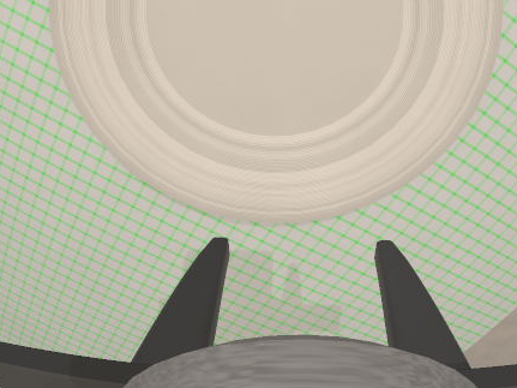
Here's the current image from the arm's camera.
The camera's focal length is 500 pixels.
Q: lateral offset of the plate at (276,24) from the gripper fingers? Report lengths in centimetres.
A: 1.5 cm left
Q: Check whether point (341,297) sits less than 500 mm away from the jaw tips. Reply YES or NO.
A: YES
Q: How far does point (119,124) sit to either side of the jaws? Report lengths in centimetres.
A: 11.2 cm left
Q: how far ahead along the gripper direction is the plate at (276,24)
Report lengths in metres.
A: 0.173 m
